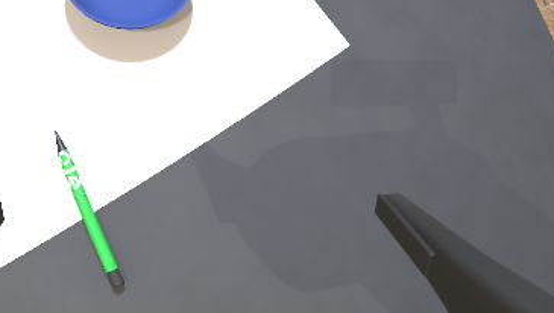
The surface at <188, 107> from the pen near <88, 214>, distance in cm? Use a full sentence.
The estimated distance from the pen near <88, 214> to the surface at <188, 107> is 11.7 cm.

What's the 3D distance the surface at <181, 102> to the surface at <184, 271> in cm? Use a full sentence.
The surface at <181, 102> and the surface at <184, 271> sit about 13.2 cm from each other.

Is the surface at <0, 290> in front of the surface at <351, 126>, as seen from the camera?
yep

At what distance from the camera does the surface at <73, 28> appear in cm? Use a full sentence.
The camera is separated from the surface at <73, 28> by 32.2 cm.

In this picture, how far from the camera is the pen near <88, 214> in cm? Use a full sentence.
Looking through the camera, the pen near <88, 214> is about 28.7 cm away.

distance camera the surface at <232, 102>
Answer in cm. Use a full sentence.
The distance between the lens and the surface at <232, 102> is 35.9 cm.

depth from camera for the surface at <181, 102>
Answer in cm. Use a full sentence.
Seen from the camera, the surface at <181, 102> lies at a depth of 34.3 cm.

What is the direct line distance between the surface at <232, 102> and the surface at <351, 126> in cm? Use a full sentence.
In the real scene, the surface at <232, 102> and the surface at <351, 126> are separated by 11.3 cm, point to point.

